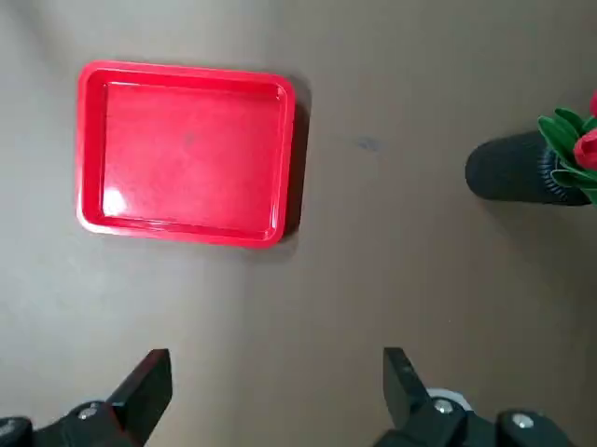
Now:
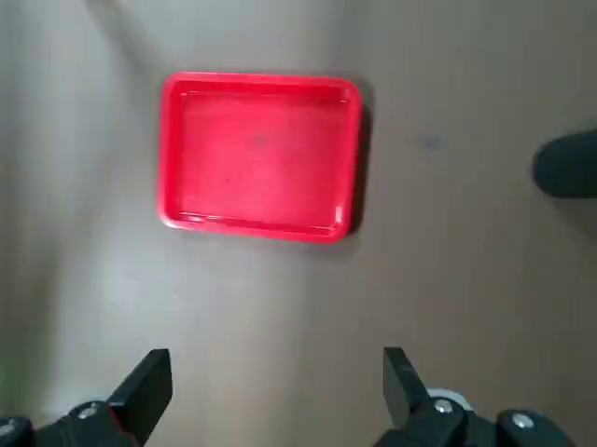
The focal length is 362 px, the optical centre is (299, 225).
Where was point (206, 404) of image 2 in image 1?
hidden
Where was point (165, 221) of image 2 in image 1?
[84, 225]
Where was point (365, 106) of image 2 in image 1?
[300, 104]
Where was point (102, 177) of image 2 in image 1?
[8, 176]
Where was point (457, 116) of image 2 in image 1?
[393, 117]
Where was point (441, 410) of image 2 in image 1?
on the gripper
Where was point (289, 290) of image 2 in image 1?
[224, 297]
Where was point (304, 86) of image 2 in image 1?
[236, 81]
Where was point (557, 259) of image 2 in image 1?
[488, 259]
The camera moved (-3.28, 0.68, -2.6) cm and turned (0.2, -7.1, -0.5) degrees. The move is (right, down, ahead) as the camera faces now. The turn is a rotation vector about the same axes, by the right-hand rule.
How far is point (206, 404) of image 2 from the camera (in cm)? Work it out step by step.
In image 1: hidden, so can't triangulate
Depth by eye ≈ 68.5 cm
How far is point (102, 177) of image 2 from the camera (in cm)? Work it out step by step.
In image 1: (8, 176)
Lens distortion: small
Without the rotation = (8, 176) rotated by (-0.2, 7.1, 0.5) degrees = (76, 179)
Disparity in x = 76 - 102 = -26 px
Pixels from centre = 76 - 299 = -223 px
Depth = (focal length · move right - pixels from centre · move ahead) / disparity = (362 · (-3.28) - (-223) · (-2.6)) / (-26) = (-1187.36 - 579.8) / (-26) = -1767.16 / (-26) = 68.0 cm
